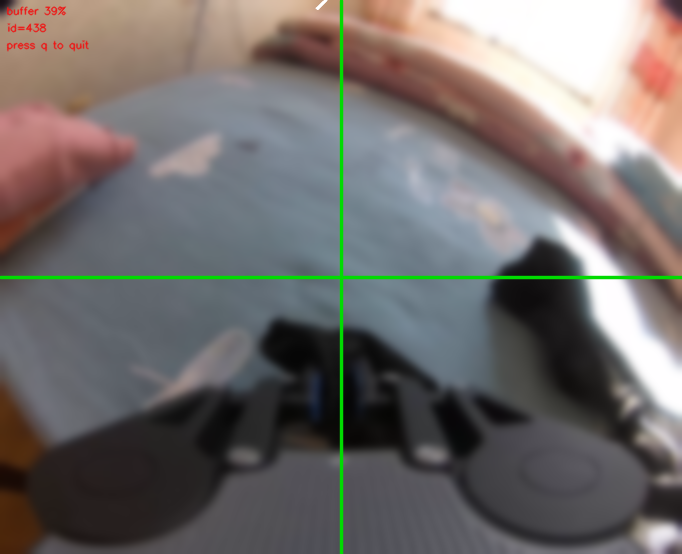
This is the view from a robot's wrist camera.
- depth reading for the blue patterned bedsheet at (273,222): 32.6 centimetres.
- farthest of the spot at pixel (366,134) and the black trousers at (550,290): The spot at pixel (366,134).
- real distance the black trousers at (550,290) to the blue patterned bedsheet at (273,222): 31.7 centimetres.
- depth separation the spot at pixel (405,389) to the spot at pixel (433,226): 30.7 centimetres.
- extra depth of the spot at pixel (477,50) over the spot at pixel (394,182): 121.1 centimetres.
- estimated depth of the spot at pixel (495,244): 42.8 centimetres.
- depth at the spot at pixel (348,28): 75.9 centimetres.
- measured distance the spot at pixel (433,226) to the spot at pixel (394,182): 9.9 centimetres.
